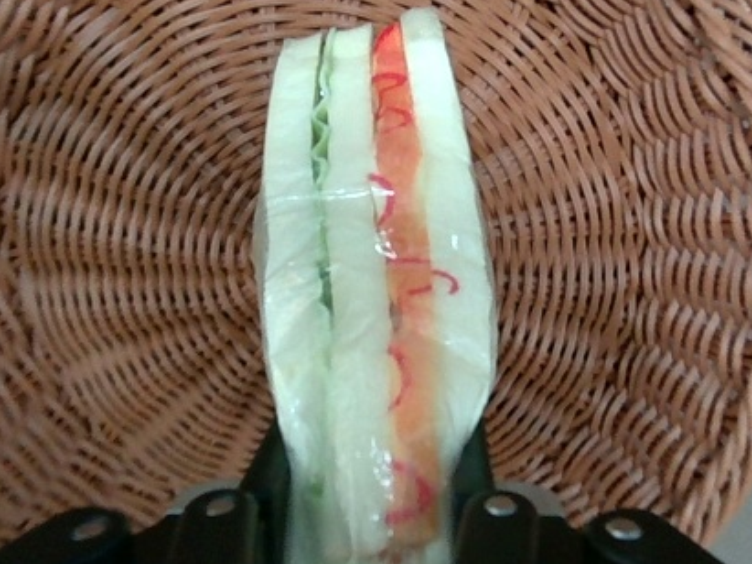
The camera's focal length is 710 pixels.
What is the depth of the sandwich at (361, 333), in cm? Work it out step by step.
Real size ≈ 4.7 cm
Endpoints: (264, 340), (496, 324)
Size in the image = √((496 - 264)² + (340 - 324)²) = 233 px
Distance = focal length · real size / size in the image = 710 · 4.7 / 233 = 14.3 cm
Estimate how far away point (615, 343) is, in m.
0.248
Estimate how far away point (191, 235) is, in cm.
24.0
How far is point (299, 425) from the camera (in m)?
0.136
